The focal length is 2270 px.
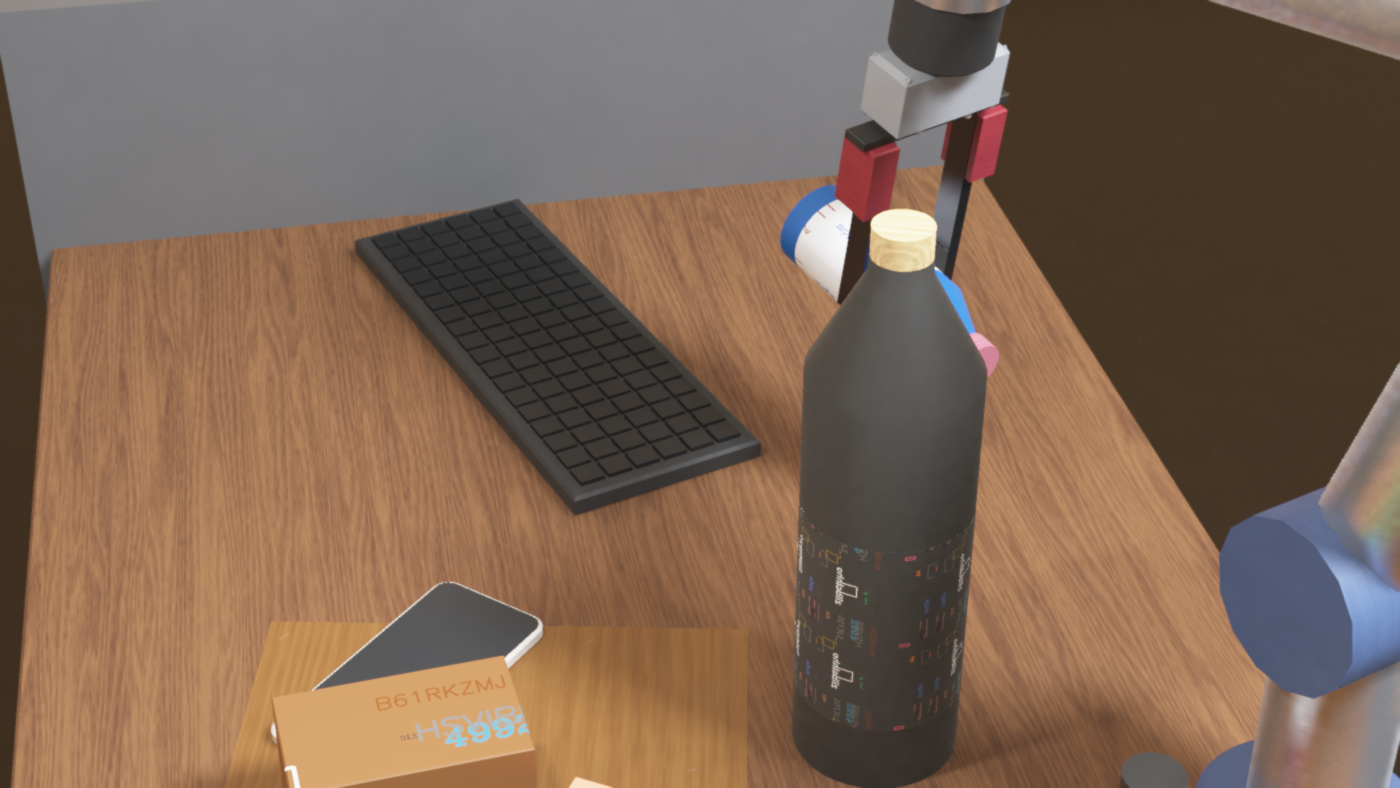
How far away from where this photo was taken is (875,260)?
1.04m

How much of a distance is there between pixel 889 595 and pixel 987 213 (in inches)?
25.08

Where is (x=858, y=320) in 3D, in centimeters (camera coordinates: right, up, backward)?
(7.4, 3.4, -105.5)

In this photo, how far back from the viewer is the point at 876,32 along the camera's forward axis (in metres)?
1.68

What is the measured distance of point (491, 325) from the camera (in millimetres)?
1525

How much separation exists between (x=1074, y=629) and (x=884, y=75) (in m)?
0.33

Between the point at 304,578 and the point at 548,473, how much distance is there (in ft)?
0.54

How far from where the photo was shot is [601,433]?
4.656 feet

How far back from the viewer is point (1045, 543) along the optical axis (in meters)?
1.35

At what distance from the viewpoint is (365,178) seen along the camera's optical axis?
1660 millimetres

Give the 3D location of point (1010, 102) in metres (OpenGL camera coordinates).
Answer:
(0.452, 0.425, -3.306)

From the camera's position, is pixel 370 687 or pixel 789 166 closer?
pixel 370 687

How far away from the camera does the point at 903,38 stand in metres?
1.19

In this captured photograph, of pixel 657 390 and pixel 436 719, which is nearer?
pixel 436 719

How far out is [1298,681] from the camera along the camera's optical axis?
1024 mm

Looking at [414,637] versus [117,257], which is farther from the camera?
[117,257]

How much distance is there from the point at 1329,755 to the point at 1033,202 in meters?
2.05
